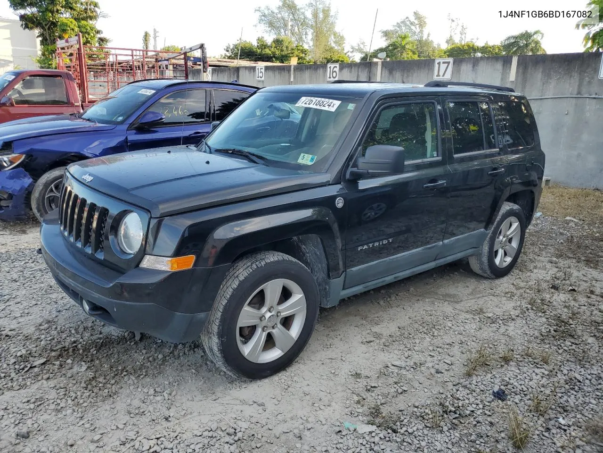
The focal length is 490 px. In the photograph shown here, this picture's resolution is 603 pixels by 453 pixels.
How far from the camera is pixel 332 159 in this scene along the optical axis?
3.44 meters

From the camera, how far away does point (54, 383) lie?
305 centimetres

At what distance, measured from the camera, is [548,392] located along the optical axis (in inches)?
127

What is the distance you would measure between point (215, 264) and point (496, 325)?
2600 millimetres

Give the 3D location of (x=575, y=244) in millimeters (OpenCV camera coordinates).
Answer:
(3569, 230, 6414)

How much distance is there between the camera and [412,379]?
3.32 m

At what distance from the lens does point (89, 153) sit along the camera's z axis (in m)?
6.04

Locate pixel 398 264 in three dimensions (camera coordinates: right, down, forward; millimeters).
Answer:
(781, 308, 3951)

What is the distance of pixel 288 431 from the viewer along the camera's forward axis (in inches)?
109

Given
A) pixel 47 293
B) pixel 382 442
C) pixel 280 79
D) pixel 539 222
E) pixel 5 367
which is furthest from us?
pixel 280 79

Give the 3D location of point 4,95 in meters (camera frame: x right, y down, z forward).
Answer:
(-5.10, -2.25, 8.45)

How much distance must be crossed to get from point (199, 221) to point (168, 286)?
396 mm

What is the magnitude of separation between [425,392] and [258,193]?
1663 mm

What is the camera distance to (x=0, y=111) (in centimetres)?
837

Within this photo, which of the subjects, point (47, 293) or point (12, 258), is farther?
point (12, 258)

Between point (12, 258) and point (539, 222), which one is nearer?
point (12, 258)

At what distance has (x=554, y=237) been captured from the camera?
22.0 ft

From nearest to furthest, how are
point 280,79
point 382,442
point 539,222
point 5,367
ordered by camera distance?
point 382,442 < point 5,367 < point 539,222 < point 280,79

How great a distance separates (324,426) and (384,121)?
2.17 m

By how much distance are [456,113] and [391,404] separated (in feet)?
8.32

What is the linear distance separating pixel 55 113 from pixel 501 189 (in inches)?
301

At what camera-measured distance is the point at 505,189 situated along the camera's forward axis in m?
4.76
